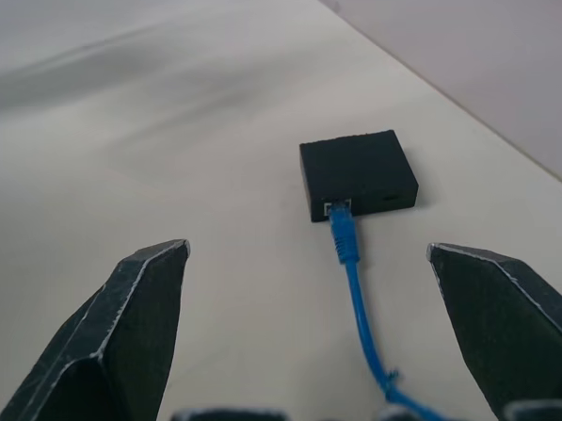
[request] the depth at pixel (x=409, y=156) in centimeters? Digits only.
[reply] 21.6
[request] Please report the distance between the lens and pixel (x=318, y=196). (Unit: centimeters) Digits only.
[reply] 18.3
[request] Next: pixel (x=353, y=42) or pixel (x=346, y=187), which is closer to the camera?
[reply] pixel (x=346, y=187)
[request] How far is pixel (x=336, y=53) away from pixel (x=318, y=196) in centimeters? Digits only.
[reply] 16.6
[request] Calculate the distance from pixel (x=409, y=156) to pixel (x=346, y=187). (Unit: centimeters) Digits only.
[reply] 5.7
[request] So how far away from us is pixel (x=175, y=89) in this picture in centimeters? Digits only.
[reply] 27.9
